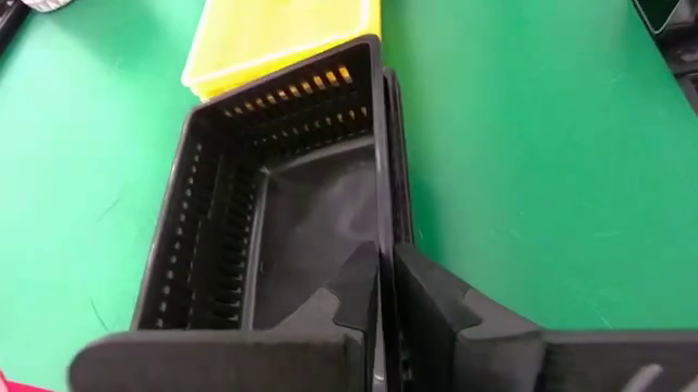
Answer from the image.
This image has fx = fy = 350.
- Does reaching the top black basket at <283, 207> mean moving the hand left or right? Reply in plain English.
- Going by the photo, left.
- After a 7 in push forward along its pointing axis, is the end effector still shy of the top black basket at <283, 207>?
- no
